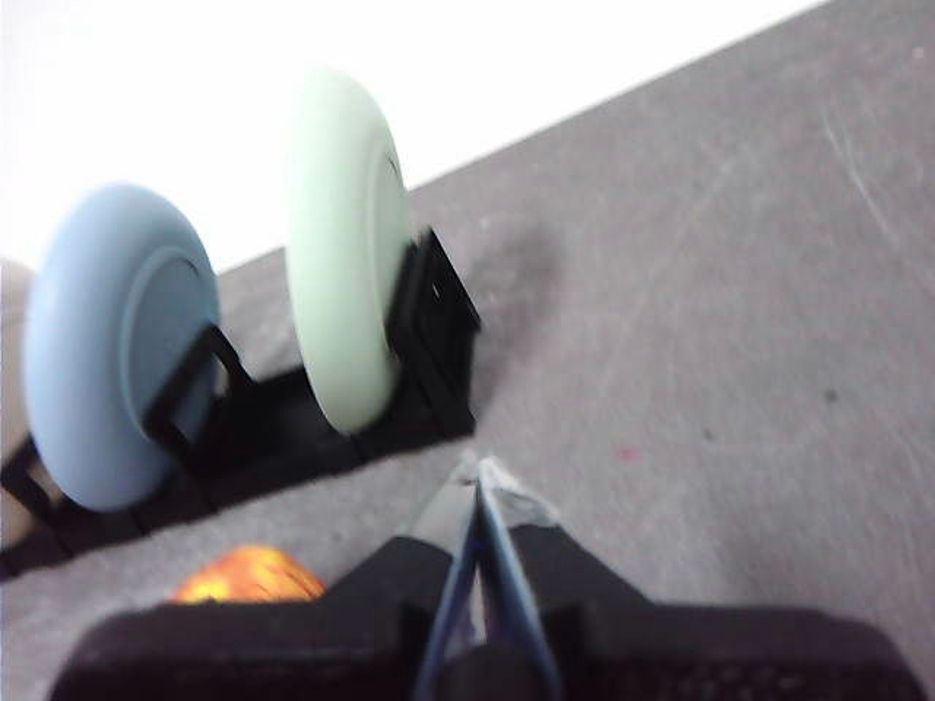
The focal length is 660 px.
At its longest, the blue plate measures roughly eighteen centimetres.
